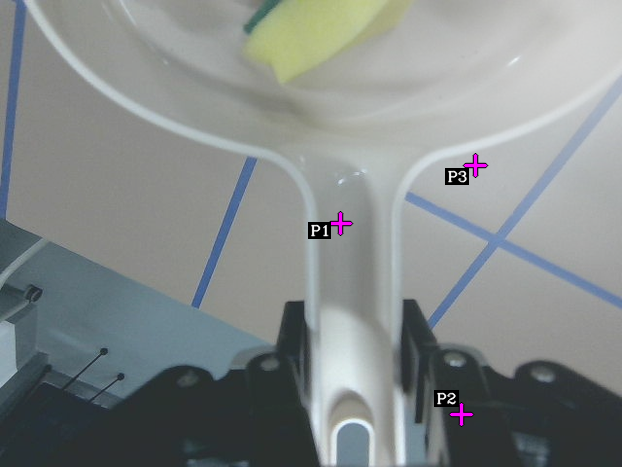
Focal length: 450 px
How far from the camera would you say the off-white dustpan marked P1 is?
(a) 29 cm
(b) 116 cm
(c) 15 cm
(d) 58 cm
c
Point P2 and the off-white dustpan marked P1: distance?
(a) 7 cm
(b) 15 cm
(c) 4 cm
a
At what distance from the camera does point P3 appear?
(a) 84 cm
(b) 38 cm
b
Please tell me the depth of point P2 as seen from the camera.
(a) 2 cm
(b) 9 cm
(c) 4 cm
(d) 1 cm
b
